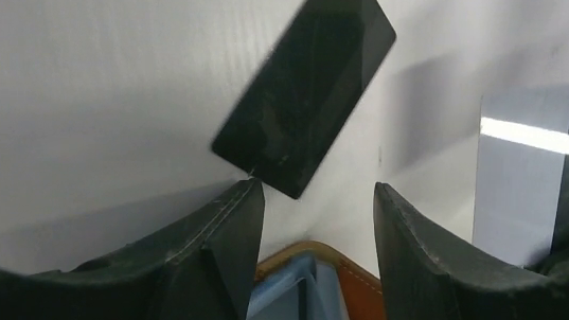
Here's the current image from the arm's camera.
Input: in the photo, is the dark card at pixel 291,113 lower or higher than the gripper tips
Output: Higher.
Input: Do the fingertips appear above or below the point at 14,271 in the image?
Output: Above.
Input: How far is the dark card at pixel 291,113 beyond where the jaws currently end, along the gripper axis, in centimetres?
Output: 2.3 centimetres.
